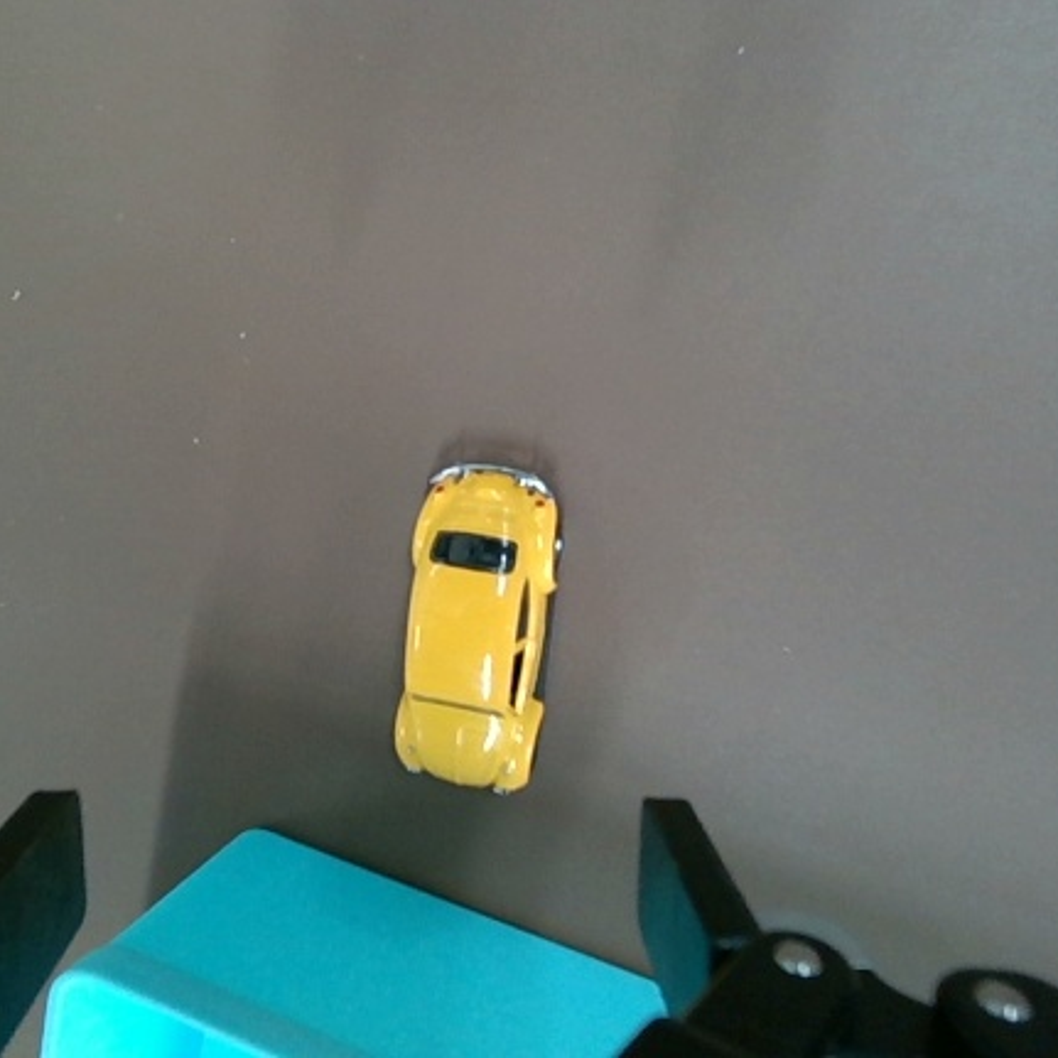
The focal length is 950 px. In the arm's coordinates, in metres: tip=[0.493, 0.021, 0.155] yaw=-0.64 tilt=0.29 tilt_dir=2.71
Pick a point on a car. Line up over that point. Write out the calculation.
Car: at (479, 627)
Going straight down, the gripper lands at: (514, 596)
Error right in the picture ≈ -0.010 m
Error up in the picture ≈ -0.010 m
Picture right, in the arm's axes = (cos(yaw), sin(yaw)) = (cos(-0.64), sin(-0.64)) = (0.802, -0.597)
Picture up, in the arm's axes = (-sin(yaw), cos(yaw)) = (0.597, 0.802)
Move = error right × picture right + error up × picture up = -0.010 × (0.802, -0.597) + (-0.010) × (0.597, 0.802) = (-0.014, -0.002) m
Goal = tip + move = (0.493, 0.021) + (-0.014, -0.002) = (0.479, 0.019) m
Length of the move = √((-0.014)² + (-0.002)²) = 0.014 m
Lined up before moving (within 0.02 m)? 0.014 < 0.02, so yes
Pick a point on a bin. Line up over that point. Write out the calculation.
Bin: at (354, 961)
Going straight down, the gripper lands at: (514, 596)
Error right in the picture ≈ -0.046 m
Error up in the picture ≈ -0.114 m
Picture right, in the arm's axes = (cos(yaw), sin(yaw)) = (cos(-0.64), sin(-0.64)) = (0.802, -0.597)
Picture up, in the arm's axes = (-sin(yaw), cos(yaw)) = (0.597, 0.802)
Move = error right × picture right + error up × picture up = -0.046 × (0.802, -0.597) + (-0.114) × (0.597, 0.802) = (-0.105, -0.064) m
Goal = tip + move = (0.493, 0.021) + (-0.105, -0.064) = (0.388, -0.043) m
Length of the move = √((-0.105)² + (-0.064)²) = 0.123 m
Lined up before moving (within 0.02 m)? 0.123 ≥ 0.02, so no
